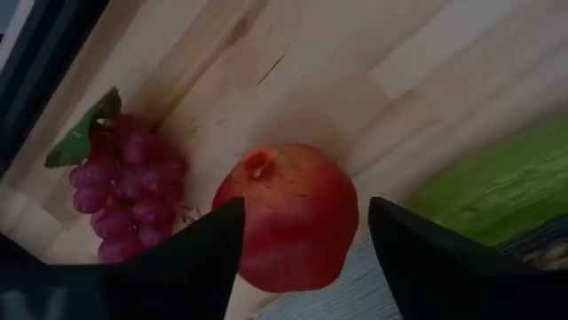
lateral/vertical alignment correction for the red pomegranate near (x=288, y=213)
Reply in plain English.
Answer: The alignment correction needed for the red pomegranate near (x=288, y=213) in the tool frame is 0.009 metres left and 0.004 metres down.
